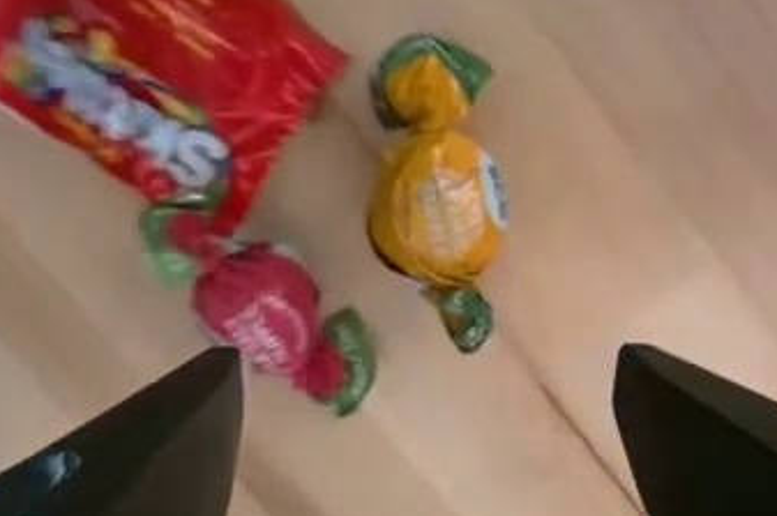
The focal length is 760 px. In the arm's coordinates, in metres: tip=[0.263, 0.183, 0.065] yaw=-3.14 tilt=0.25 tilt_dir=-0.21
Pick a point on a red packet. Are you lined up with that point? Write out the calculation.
Red packet: at (139, 44)
Where the gripper would land: (488, 277)
Offset right in the picture ≈ -0.076 m
Offset up in the picture ≈ 0.045 m
Picture right, in the arm's axes = (cos(yaw), sin(yaw)) = (cos(-3.14), sin(-3.14)) = (-1.000, -0.002)
Picture up, in the arm's axes = (-sin(yaw), cos(yaw)) = (0.002, -1.000)
Move = offset right · picture right + offset up · picture up = -0.076 · (-1.000, -0.002) + 0.045 · (0.002, -1.000) = (0.076, -0.045) m
Goal = tip + move = (0.263, 0.183) + (0.076, -0.045) = (0.339, 0.138) m
Distance to move = √(0.076² + (-0.045)²) = 0.088 m
Lined up (within 0.02 m)? 0.088 ≥ 0.02, so no
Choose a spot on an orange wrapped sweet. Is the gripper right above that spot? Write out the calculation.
Orange wrapped sweet: at (439, 206)
Where the gripper would land: (488, 277)
Offset right in the picture ≈ -0.010 m
Offset up in the picture ≈ 0.015 m
Picture right, in the arm's axes = (cos(yaw), sin(yaw)) = (cos(-3.14), sin(-3.14)) = (-1.000, -0.002)
Picture up, in the arm's axes = (-sin(yaw), cos(yaw)) = (0.002, -1.000)
Move = offset right · picture right + offset up · picture up = -0.010 · (-1.000, -0.002) + 0.015 · (0.002, -1.000) = (0.010, -0.015) m
Goal = tip + move = (0.263, 0.183) + (0.010, -0.015) = (0.273, 0.168) m
Distance to move = √(0.010² + (-0.015)²) = 0.018 m
Lined up (within 0.02 m)? 0.018 < 0.02, so yes
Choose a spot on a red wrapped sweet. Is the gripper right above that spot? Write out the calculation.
Red wrapped sweet: at (261, 309)
Where the gripper would land: (488, 277)
Offset right in the picture ≈ -0.048 m
Offset up in the picture ≈ -0.010 m
Picture right, in the arm's axes = (cos(yaw), sin(yaw)) = (cos(-3.14), sin(-3.14)) = (-1.000, -0.002)
Picture up, in the arm's axes = (-sin(yaw), cos(yaw)) = (0.002, -1.000)
Move = offset right · picture right + offset up · picture up = -0.048 · (-1.000, -0.002) + (-0.010) · (0.002, -1.000) = (0.048, 0.010) m
Goal = tip + move = (0.263, 0.183) + (0.048, 0.010) = (0.311, 0.193) m
Distance to move = √(0.048² + 0.010²) = 0.049 m
Lined up (within 0.02 m)? 0.049 ≥ 0.02, so no
